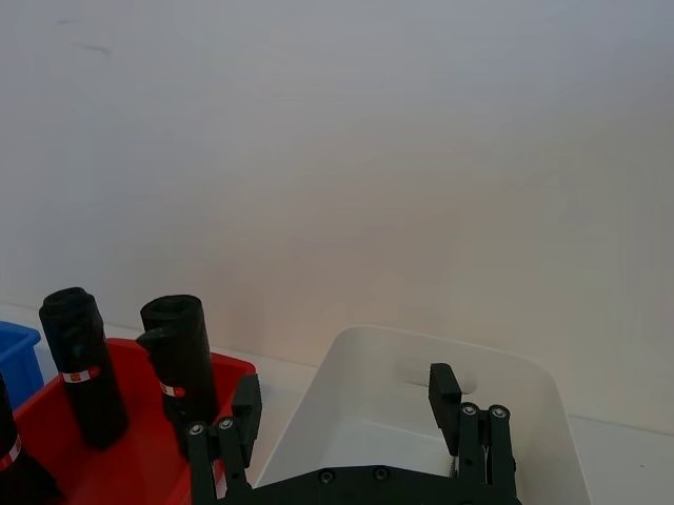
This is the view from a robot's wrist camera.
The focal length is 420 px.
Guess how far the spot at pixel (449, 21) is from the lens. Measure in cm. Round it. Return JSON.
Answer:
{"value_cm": 34}
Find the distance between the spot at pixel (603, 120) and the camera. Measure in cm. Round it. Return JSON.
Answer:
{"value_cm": 34}
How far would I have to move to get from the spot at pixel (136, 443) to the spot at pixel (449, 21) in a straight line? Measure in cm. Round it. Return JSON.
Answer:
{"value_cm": 48}
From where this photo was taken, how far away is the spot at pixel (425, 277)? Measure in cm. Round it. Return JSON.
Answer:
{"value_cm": 43}
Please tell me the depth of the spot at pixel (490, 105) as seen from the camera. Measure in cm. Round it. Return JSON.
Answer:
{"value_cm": 35}
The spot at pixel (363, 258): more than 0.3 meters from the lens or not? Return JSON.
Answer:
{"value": true}
